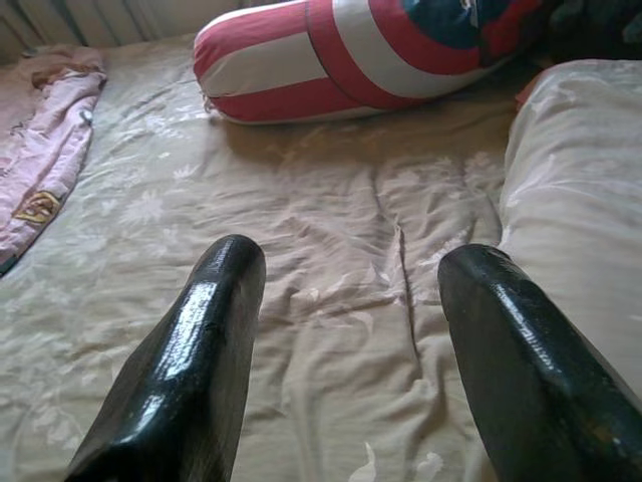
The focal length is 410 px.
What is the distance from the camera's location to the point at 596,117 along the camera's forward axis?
0.47m

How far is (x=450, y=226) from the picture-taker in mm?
534

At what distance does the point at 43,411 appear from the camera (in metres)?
0.43

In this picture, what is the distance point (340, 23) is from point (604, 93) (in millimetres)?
390

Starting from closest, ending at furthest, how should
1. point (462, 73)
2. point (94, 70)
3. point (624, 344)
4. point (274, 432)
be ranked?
point (624, 344) < point (274, 432) < point (462, 73) < point (94, 70)

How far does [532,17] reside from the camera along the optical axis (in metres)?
0.64

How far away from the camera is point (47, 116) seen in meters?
0.89

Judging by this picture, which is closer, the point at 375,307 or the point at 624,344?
the point at 624,344

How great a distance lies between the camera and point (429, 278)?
0.47 meters

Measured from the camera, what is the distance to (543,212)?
393 millimetres

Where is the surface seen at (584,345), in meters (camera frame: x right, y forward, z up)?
(0.041, 0.062, -0.017)

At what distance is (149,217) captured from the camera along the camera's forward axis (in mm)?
659

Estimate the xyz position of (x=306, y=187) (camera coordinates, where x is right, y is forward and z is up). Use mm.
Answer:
(-23, 648, 84)

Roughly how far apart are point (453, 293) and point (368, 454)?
304 mm

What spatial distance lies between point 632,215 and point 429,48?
1.355 feet

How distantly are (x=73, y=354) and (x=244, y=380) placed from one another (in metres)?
0.49

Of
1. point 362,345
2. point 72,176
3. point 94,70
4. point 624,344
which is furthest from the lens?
point 94,70

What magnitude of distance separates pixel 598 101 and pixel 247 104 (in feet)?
1.78

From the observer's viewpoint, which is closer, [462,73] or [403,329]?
[403,329]

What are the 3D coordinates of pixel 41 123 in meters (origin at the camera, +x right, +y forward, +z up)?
(-0.615, 0.883, 0.258)

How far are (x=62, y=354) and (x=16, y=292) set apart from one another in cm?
16.8

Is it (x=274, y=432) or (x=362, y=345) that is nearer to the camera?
(x=274, y=432)

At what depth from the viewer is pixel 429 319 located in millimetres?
432
